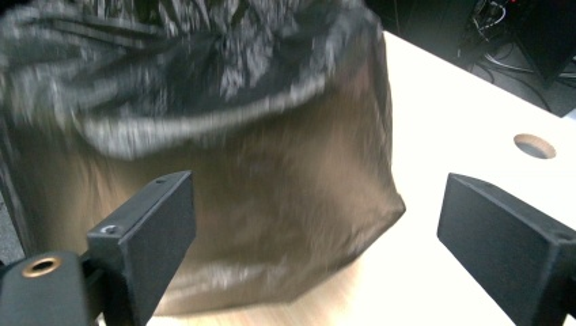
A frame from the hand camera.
Q1. Give the 3D distance separating point x=105, y=135 and point x=573, y=107. Use mm. Roughly is fine. Answer in JSON.
A1. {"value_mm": 2106}

Q2. Give the 3D distance separating point x=381, y=270 and point x=393, y=14. Use mm. Roughly is fine. Answer in JSON.
A2. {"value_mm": 1723}

Q3. Give the 3D distance separating point x=419, y=74 and point x=565, y=129. Use mm. Roughly is fine. Answer in JSON.
A3. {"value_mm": 213}

Q4. what is distance of point x=565, y=129 to the camera
Use mm. Roughly is fine. Answer in JSON.
A4. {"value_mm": 404}

Q5. Please tell me whether point x=105, y=135 or point x=458, y=49 is farther from the camera. Answer in JSON.
A5. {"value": "point x=458, y=49"}

